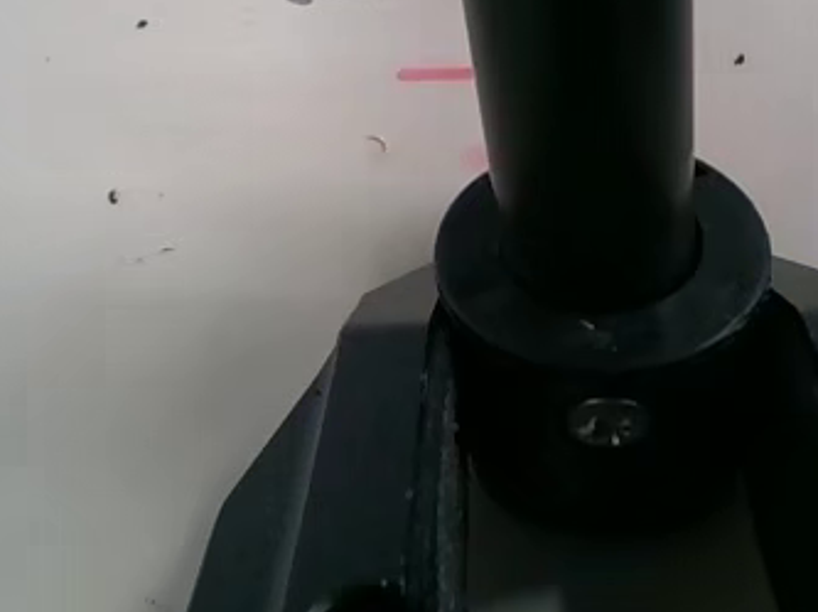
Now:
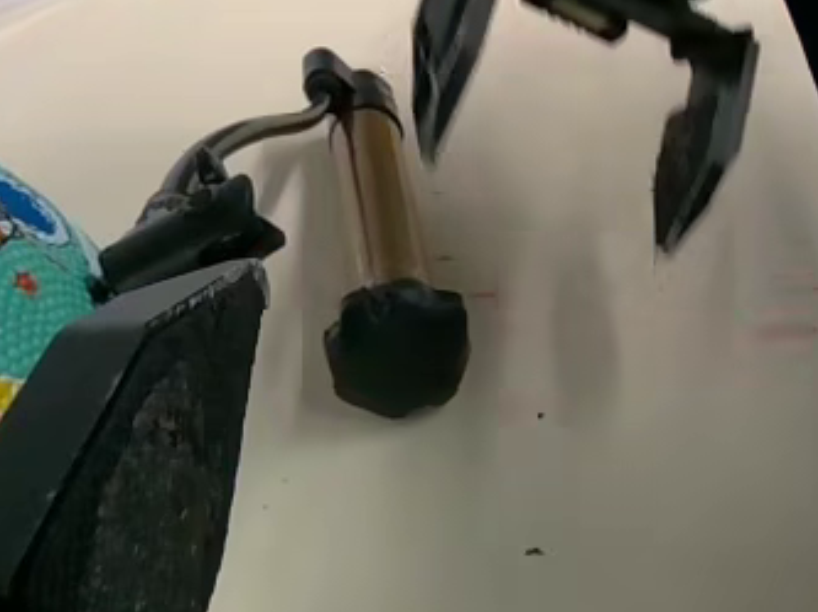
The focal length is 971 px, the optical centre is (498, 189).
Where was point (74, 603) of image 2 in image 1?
on the gripper
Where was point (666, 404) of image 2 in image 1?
out of view
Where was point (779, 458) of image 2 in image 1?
out of view
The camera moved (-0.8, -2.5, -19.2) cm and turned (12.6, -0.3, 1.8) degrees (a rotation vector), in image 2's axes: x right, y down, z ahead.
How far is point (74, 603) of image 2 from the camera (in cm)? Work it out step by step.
In image 1: it moves with the camera, so can't triangulate
Depth by eye ≈ 6.0 cm
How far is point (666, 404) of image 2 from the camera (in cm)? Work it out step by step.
In image 1: out of view, so can't triangulate
Depth by eye ≈ 28.2 cm
